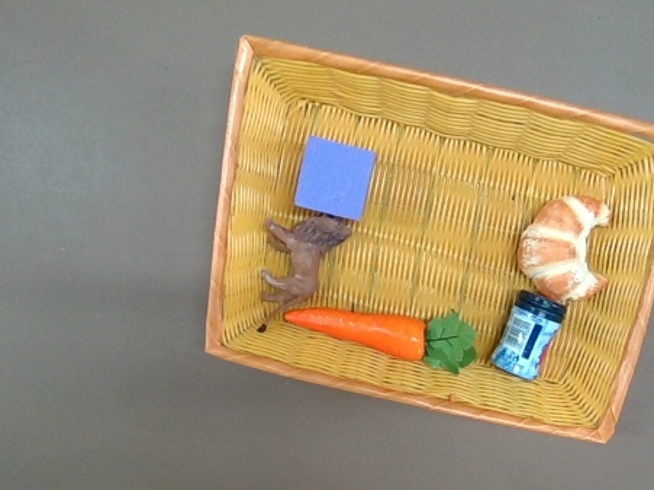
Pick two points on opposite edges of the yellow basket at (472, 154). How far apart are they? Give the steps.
Real size ≈ 28.3 cm
Opposite edges: (397, 401), (466, 83)
Size in the image = √((466 − 397)² + (401 − 83)²) = 325 px
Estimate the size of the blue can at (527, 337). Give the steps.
Real size ≈ 7.7 cm
Opposite edges: (512, 373), (544, 298)
Size in the image = √((544 − 512)² + (373 − 298)²) = 82 px
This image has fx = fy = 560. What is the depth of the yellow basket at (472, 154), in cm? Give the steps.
Depth = focal length × real size / size in the image = 560 × 28.3 / 325 = 48.8 cm
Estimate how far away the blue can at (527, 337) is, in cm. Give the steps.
Depth = focal length × real size / size in the image = 560 × 7.7 / 82 = 52.6 cm
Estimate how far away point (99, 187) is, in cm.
55.9
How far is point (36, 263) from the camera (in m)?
0.575
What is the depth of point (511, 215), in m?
0.546
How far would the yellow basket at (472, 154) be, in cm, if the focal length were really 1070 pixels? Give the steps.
Depth = focal length × real size / size in the image = 1070 × 28.3 / 325 = 93.2 cm
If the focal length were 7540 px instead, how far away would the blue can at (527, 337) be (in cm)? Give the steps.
Depth = focal length × real size / size in the image = 7540 × 7.7 / 82 = 708.0 cm
